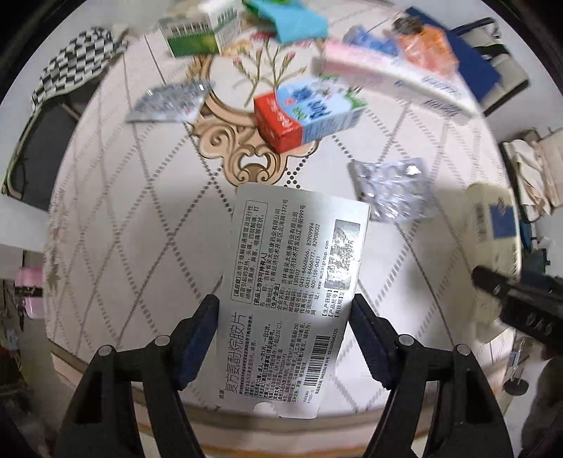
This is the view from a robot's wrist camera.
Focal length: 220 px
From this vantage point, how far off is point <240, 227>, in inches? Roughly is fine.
4 inches
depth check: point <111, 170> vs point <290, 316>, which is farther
Point <111, 170>
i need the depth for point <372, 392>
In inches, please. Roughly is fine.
6 inches
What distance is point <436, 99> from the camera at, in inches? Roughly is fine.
8 inches
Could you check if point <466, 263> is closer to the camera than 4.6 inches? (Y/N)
N
